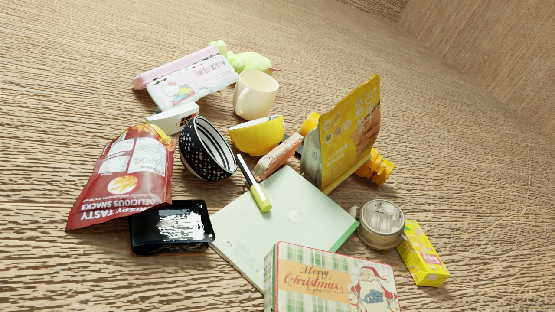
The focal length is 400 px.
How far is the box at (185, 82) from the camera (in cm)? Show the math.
Opposite edges: (137, 89), (222, 55)
Physical size ≈ 19.8 cm
Apparent size = √((222 - 137)² + (89 - 55)²) = 92 px
Distance from the camera = focal length × physical size / apparent size = 400 × 19.8 / 92 = 86.1 cm
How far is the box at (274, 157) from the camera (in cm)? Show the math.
Opposite edges: (253, 176), (302, 136)
Physical size ≈ 12.6 cm
Apparent size = √((302 - 253)² + (176 - 136)²) = 63 px
Distance from the camera = focal length × physical size / apparent size = 400 × 12.6 / 63 = 80.0 cm
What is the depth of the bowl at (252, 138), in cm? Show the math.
Opposite edges: (231, 140), (284, 126)
Physical size ≈ 11.2 cm
Apparent size = √((284 - 231)² + (140 - 126)²) = 55 px
Distance from the camera = focal length × physical size / apparent size = 400 × 11.2 / 55 = 81.5 cm
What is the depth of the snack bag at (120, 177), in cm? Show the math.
Opposite edges: (66, 230), (174, 138)
Physical size ≈ 21.4 cm
Apparent size = √((174 - 66)² + (230 - 138)²) = 142 px
Distance from the camera = focal length × physical size / apparent size = 400 × 21.4 / 142 = 60.3 cm
